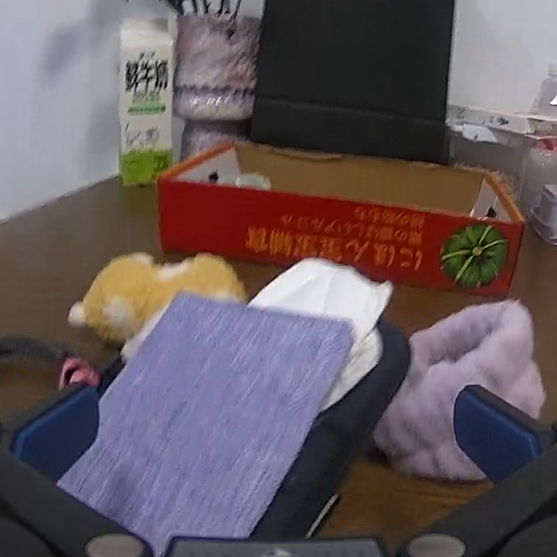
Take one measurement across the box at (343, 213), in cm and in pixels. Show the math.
Real size ≈ 32.4 cm
Endpoints: (158, 189), (521, 237)
Size in the image = √((521 - 158)² + (237 - 189)²) = 366 px
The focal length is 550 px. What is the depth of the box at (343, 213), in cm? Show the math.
Distance from the camera = focal length · real size / size in the image = 550 · 32.4 / 366 = 48.7 cm
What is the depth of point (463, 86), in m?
0.726
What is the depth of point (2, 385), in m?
0.293
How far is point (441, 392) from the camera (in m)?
0.226
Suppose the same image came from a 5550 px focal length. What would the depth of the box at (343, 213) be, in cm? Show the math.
Distance from the camera = focal length · real size / size in the image = 5550 · 32.4 / 366 = 491.3 cm
